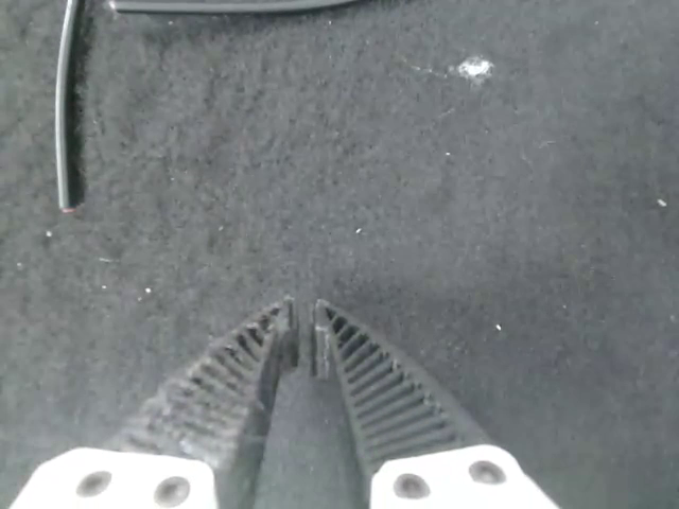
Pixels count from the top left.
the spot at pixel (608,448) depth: 13cm
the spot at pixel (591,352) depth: 13cm
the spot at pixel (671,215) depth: 13cm
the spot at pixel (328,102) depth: 14cm
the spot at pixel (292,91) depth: 14cm
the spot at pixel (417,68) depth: 14cm
